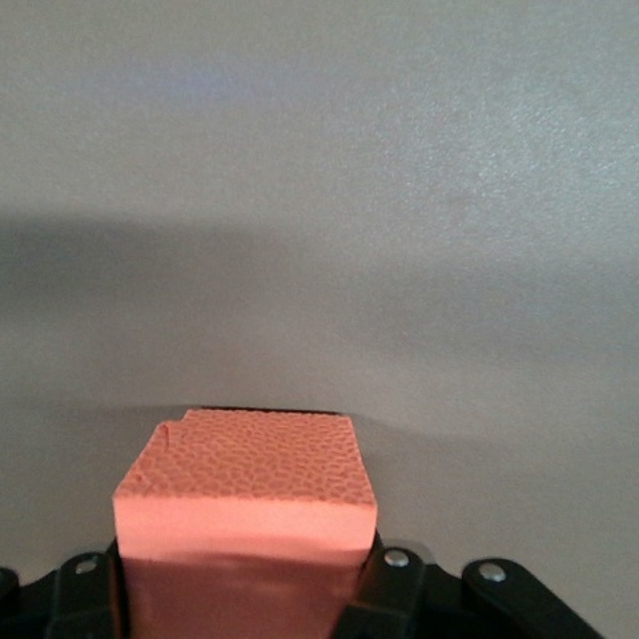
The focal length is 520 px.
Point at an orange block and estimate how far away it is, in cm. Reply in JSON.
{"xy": [245, 509], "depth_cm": 11.0}
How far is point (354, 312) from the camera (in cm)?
16.5
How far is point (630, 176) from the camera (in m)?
0.156
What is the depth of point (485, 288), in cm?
16.4
